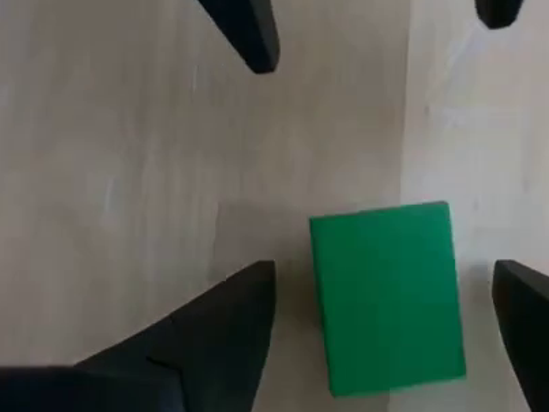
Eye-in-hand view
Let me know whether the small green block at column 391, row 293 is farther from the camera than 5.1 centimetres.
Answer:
yes
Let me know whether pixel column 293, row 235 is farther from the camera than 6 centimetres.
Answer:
yes
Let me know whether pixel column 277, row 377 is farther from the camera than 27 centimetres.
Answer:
no
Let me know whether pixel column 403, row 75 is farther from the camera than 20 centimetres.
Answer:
no
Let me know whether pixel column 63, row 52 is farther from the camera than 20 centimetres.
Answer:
no
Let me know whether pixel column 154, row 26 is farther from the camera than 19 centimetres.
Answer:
no
